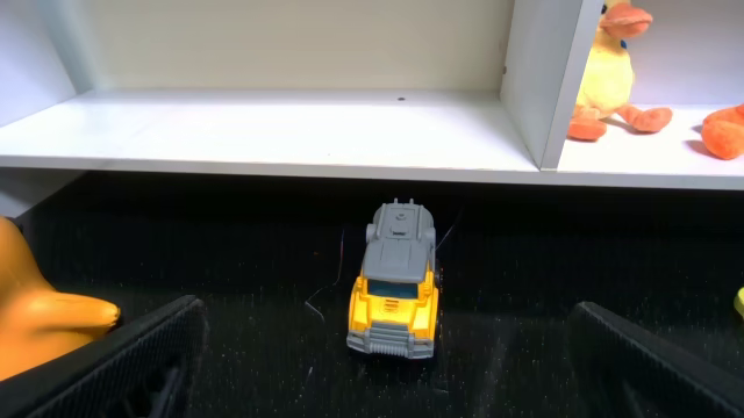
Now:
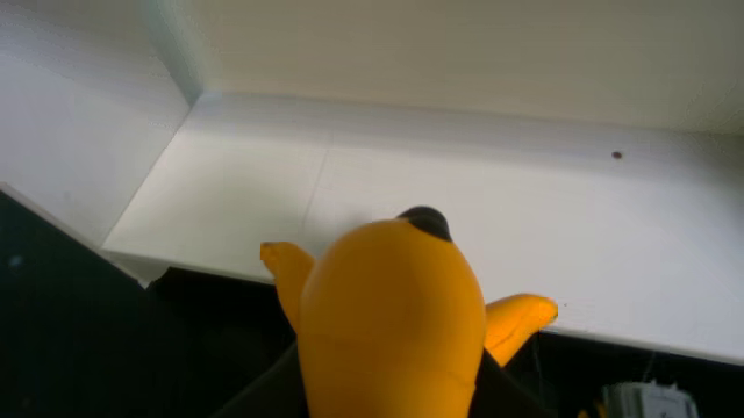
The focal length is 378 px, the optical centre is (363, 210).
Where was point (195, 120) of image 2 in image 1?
[78, 99]
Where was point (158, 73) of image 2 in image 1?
[47, 52]
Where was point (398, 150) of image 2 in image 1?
[235, 104]
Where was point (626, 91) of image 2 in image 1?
[400, 57]
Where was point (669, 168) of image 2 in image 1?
[436, 102]
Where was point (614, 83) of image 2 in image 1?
[390, 51]
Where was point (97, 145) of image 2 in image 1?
out of view
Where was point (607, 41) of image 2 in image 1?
[372, 17]
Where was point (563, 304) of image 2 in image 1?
[328, 156]
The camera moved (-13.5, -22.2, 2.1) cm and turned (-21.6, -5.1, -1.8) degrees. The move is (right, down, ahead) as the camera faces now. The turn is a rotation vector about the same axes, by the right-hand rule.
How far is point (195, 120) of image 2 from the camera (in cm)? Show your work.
In image 1: (78, 99)
Lens distortion: small
Without the rotation = (78, 99) rotated by (21.6, 5.1, 1.8) degrees = (82, -80)
Disparity in y = -80 - 120 = -200 px
Pixels from centre = -80 - 210 = -290 px
Depth = (focal length × move down - pixels from centre × move ahead) / disparity = (378 × (-22.2) - (-290) × 2.1) / (-200) = (-8391.6 - (-609)) / (-200) = -7782.6 / (-200) = 38.9 cm
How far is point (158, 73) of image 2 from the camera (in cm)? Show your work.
In image 1: (47, 52)
Lens distortion: small
Without the rotation = (47, 52) rotated by (21.6, 5.1, 1.8) degrees = (33, -148)
Disparity in y = -148 - 73 = -221 px
Pixels from centre = -148 - 210 = -358 px
Depth = (focal length × move down - pixels from centre × move ahead) / disparity = (378 × (-22.2) - (-358) × 2.1) / (-221) = (-8391.6 - (-751.8)) / (-221) = -7639.8 / (-221) = 34.6 cm
